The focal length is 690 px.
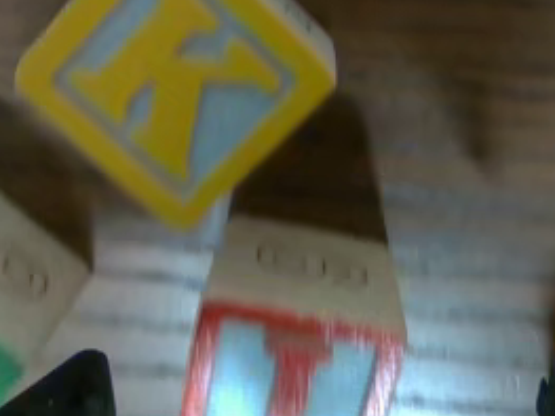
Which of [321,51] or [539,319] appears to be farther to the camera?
[539,319]

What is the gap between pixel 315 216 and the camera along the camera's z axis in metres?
0.124

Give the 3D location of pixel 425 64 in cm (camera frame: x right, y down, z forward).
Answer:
(2.5, -2.4, 11.3)

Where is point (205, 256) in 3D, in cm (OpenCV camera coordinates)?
(-1.3, 0.9, 12.8)

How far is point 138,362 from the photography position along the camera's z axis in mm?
136

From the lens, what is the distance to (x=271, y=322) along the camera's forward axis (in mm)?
97

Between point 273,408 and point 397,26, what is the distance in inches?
2.48

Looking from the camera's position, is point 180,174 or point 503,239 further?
point 503,239

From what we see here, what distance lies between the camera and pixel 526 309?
0.420 feet

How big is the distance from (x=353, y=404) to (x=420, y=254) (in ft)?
0.114

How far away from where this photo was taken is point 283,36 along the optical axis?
8.2cm

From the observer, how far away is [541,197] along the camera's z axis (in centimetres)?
12.0

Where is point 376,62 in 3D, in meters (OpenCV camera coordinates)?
(0.017, -0.025, 0.113)

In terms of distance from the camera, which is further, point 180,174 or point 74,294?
point 74,294

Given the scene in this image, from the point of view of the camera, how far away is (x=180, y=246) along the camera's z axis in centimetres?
12.7

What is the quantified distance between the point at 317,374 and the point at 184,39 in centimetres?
5.0

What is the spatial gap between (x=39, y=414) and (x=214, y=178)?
0.034 meters

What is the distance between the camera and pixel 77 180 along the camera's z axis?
0.124 metres

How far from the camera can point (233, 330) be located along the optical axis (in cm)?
9.8

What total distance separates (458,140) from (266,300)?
0.150 feet
